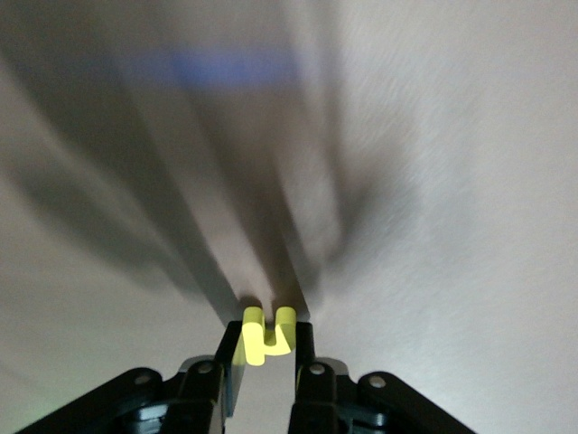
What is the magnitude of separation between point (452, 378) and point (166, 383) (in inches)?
5.78

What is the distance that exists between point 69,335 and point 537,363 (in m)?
0.233

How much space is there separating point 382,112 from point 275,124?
0.102 ft

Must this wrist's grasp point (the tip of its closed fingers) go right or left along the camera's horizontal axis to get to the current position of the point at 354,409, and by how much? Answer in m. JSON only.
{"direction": "right", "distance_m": 0.029}

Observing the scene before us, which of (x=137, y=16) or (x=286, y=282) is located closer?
(x=137, y=16)

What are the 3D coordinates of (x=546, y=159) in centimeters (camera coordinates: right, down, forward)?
(7.9, -1.9, 10.7)

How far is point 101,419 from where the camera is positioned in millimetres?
93

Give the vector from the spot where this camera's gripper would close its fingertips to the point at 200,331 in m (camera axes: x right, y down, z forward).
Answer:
(-0.033, -0.010, 0.002)

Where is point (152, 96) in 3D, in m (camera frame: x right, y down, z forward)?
(-0.040, -0.036, 0.100)

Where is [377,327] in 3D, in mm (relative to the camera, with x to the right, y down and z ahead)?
(39, 49, 159)

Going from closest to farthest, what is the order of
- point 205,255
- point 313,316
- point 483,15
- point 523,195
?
point 483,15
point 523,195
point 205,255
point 313,316

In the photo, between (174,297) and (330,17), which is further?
(174,297)

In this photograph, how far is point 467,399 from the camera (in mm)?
197

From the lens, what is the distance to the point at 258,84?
0.317 ft

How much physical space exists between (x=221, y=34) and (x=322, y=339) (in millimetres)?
134

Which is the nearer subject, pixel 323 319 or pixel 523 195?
pixel 523 195

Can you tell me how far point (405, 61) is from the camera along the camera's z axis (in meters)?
0.092

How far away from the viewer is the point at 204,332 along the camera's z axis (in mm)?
166

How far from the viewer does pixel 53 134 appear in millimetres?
107

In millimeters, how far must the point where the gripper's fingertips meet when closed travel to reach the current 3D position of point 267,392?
50

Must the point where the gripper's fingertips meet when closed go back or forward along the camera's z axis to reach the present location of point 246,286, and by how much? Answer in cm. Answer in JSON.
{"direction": "back", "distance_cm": 1.8}

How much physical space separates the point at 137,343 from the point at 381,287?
0.122 meters

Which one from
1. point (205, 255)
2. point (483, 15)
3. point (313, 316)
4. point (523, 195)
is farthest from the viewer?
point (313, 316)

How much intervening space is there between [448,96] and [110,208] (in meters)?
0.116

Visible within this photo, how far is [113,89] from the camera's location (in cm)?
9.9

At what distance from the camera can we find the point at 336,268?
0.452 feet

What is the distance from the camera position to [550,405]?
0.197 metres
